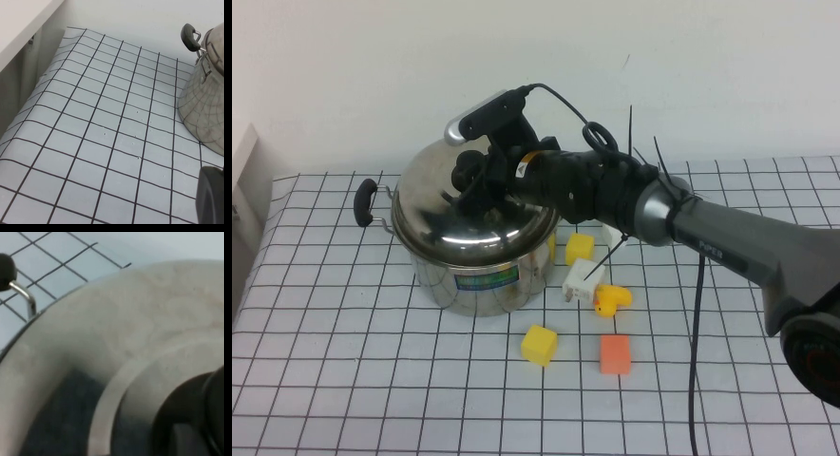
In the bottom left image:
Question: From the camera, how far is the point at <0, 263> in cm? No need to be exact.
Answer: 23

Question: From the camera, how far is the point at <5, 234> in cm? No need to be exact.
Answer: 52

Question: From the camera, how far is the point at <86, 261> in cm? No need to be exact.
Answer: 50

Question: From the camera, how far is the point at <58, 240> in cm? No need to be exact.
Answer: 52

